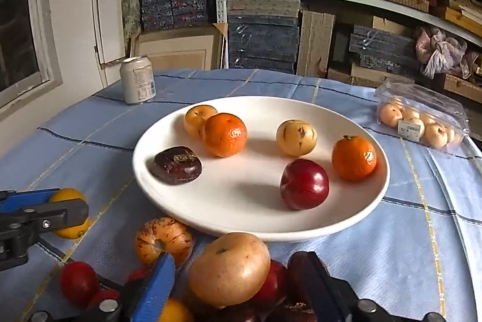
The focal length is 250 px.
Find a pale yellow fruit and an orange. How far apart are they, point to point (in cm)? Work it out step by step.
Pale yellow fruit: at (296, 136), depth ≈ 24.1 cm
Orange: at (223, 131), depth ≈ 24.2 cm
Difference in the image plane ≈ 7.2 cm
Depth difference = 24.2 - 24.1 = 0.1 cm
Total distance = sqrt(difference in the image plane^2 + depth difference^2) = sqrt(7.2^2 + 0.1^2) = 7.2 cm
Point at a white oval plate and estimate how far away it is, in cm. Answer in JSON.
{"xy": [235, 195], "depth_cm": 22.2}
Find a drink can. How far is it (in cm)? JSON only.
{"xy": [138, 79], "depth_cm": 40.8}
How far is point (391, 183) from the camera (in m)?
0.245
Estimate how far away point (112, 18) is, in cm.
112.8
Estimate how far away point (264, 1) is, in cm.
101.6
